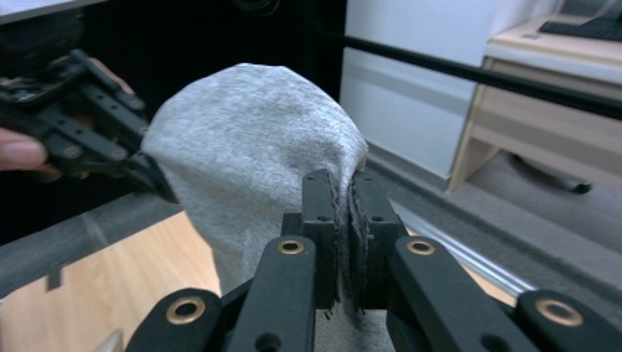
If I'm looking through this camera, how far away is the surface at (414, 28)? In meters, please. That's 1.340 m.
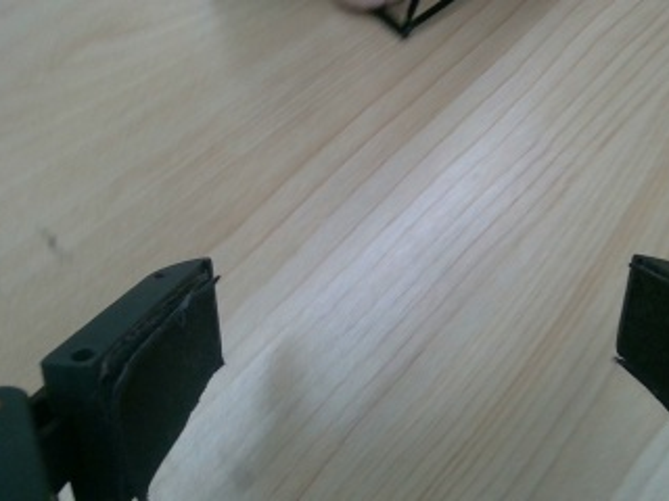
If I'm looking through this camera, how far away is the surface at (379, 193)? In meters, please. That's 0.161 m.
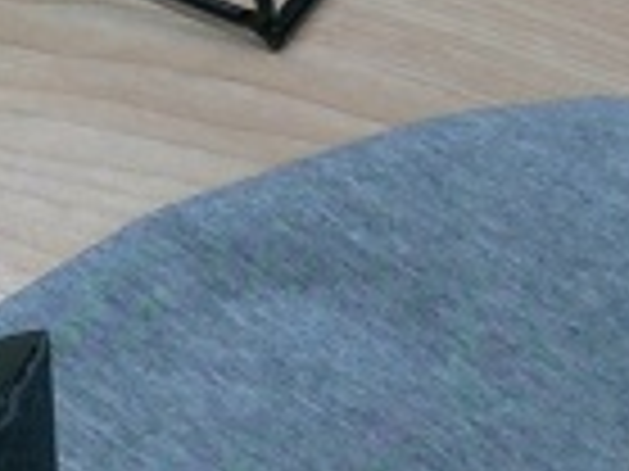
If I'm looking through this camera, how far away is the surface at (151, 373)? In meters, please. That's 0.147 m.
